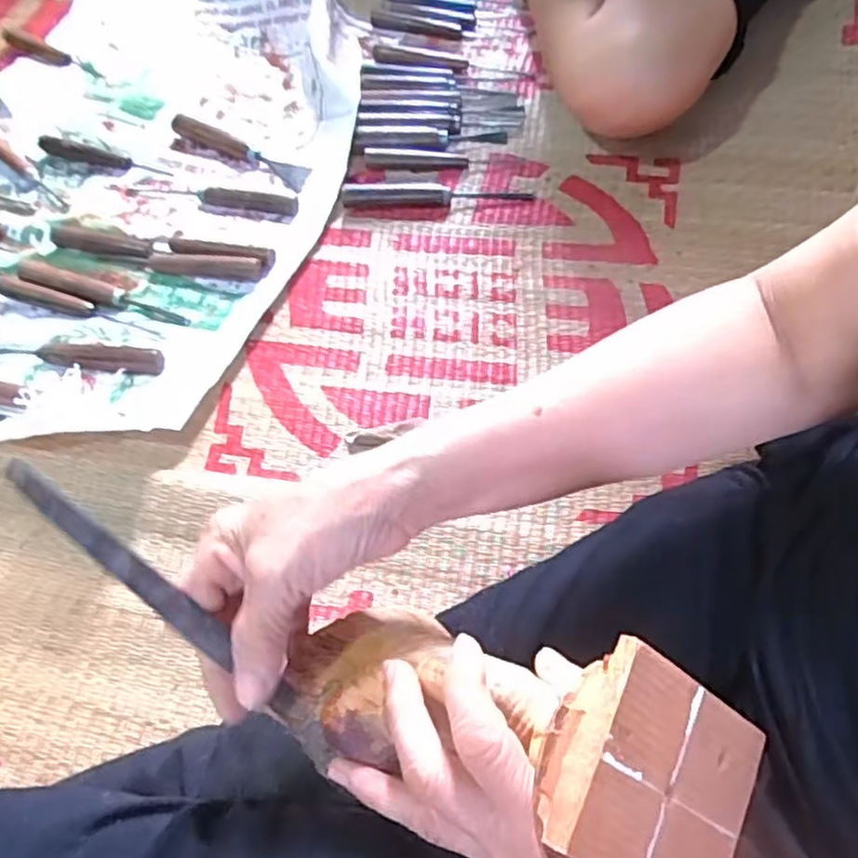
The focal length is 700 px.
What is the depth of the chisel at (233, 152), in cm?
74.4
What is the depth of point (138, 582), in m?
0.30
